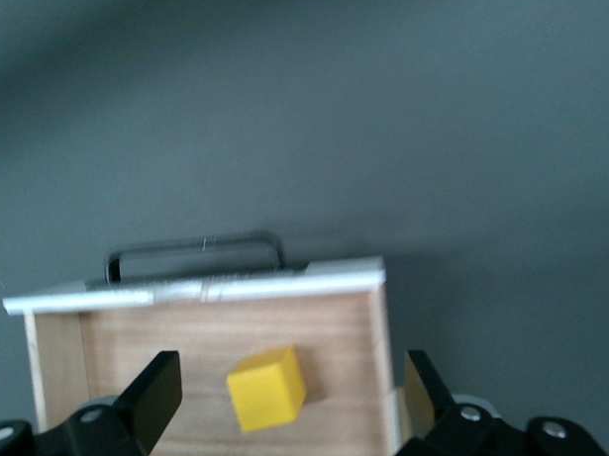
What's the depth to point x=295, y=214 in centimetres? 45.6
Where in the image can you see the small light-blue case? no small light-blue case in view
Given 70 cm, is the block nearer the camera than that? yes
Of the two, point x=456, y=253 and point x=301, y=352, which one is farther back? point x=456, y=253
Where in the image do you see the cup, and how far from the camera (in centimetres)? no cup in view
